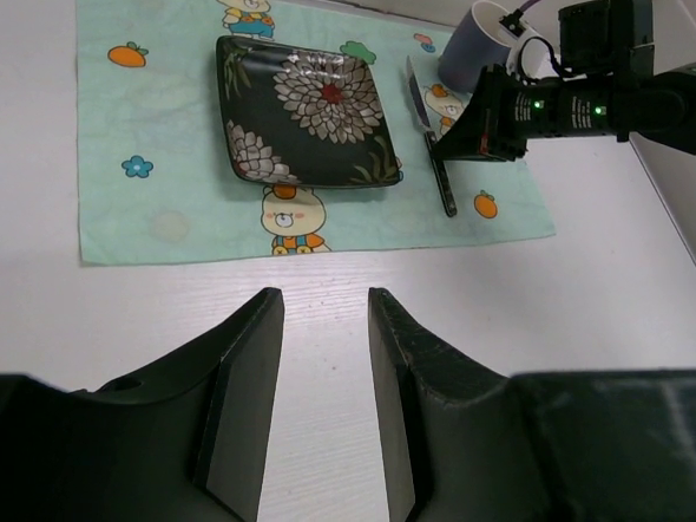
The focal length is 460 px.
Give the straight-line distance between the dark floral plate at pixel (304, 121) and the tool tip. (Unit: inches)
Approximately 16.0 in.
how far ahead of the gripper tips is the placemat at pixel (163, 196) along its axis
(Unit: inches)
The placemat is 8.8 in ahead.
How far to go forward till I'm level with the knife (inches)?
The knife is 12.8 in ahead.
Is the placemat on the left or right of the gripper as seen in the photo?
Looks like left.
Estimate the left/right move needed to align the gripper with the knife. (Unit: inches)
That's 5.4 in to the right.
